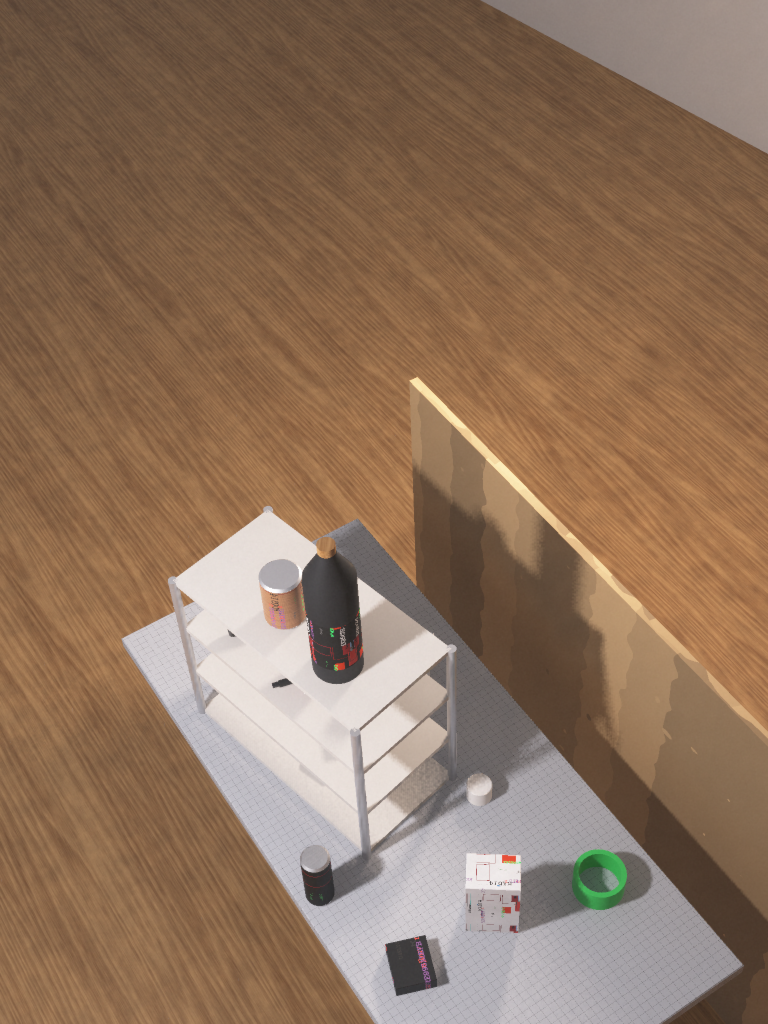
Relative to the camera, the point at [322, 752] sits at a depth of 2.72 metres.
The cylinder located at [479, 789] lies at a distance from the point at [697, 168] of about 3.06 metres.
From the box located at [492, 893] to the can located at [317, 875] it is 0.31 metres.
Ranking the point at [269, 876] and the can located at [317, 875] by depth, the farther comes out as the point at [269, 876].
